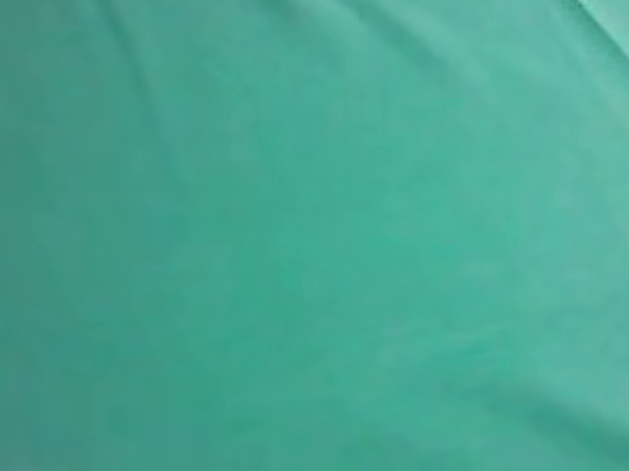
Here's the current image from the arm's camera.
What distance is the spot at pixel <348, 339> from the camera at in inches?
17.2

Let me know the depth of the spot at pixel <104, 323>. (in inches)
17.9

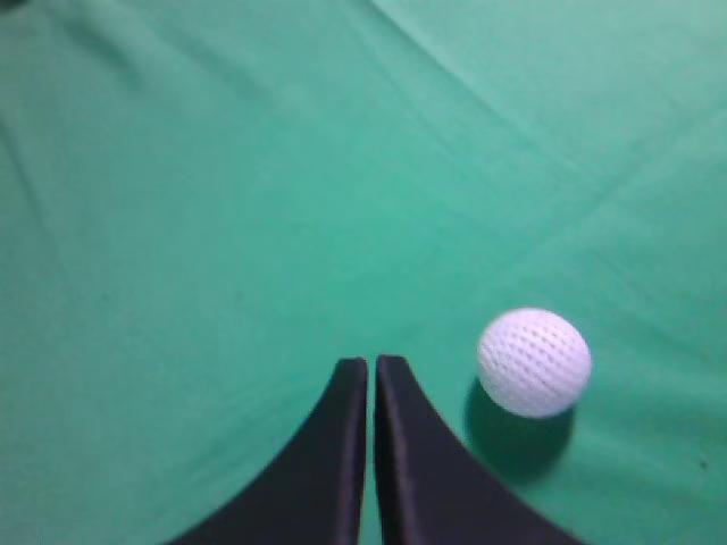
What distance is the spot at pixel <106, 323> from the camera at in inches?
10.9

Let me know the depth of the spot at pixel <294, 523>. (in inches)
2.5

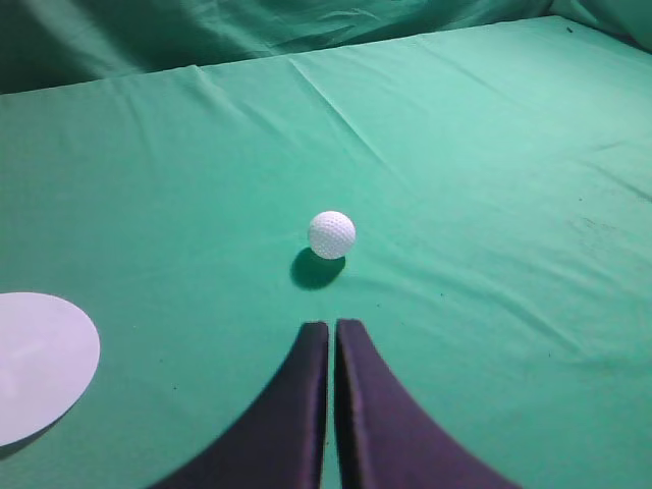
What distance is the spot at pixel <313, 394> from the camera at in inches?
3.3

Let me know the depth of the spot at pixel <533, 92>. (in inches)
26.5

